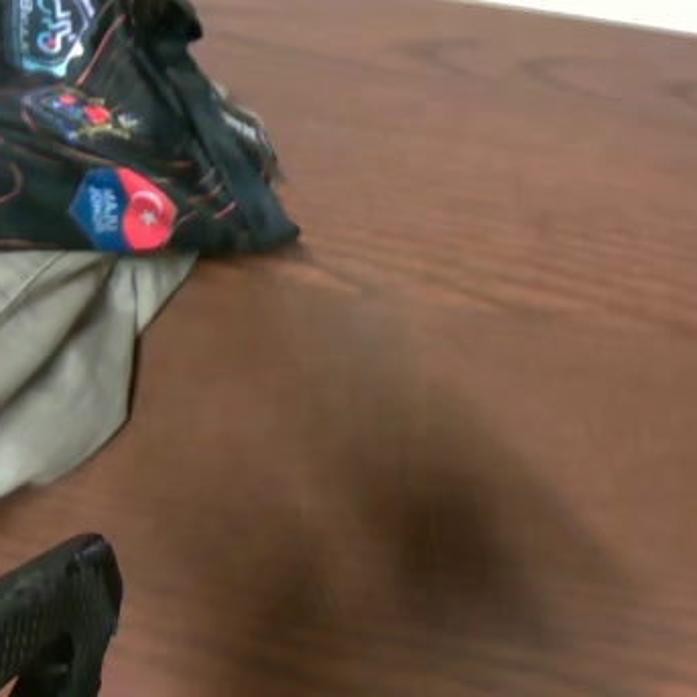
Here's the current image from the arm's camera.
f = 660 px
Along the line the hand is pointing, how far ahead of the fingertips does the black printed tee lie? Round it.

19 centimetres

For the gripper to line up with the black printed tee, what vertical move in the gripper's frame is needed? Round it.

Up by 4 centimetres

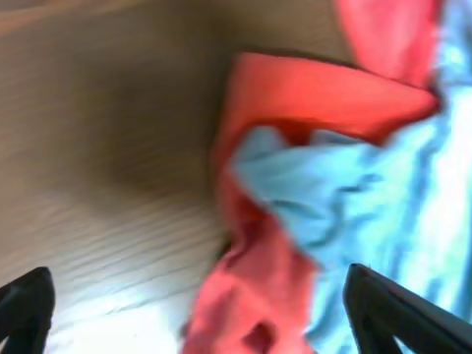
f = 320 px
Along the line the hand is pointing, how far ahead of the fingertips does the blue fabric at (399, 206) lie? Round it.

9 centimetres

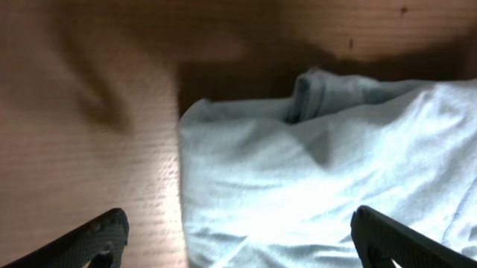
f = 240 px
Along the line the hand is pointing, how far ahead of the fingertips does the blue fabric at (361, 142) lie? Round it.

5 centimetres

